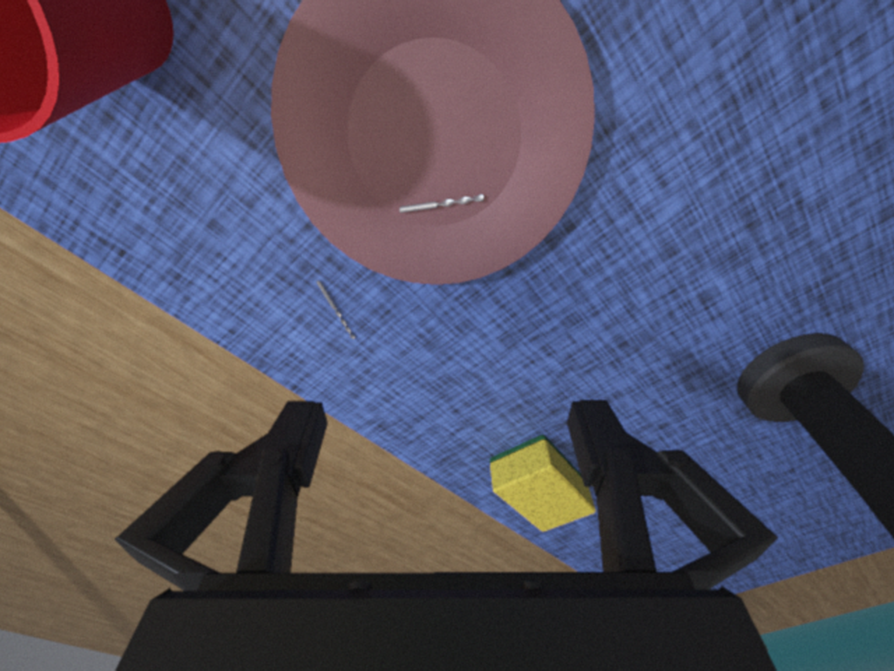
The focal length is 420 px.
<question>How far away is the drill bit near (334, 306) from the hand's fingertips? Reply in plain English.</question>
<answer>Distance is 207 mm.</answer>
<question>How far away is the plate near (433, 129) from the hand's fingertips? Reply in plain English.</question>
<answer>Distance is 180 mm.</answer>
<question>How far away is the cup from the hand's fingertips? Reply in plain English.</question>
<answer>Distance is 242 mm.</answer>
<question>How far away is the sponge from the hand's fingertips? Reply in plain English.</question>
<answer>Distance is 304 mm.</answer>
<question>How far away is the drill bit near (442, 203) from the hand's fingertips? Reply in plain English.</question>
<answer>Distance is 170 mm.</answer>
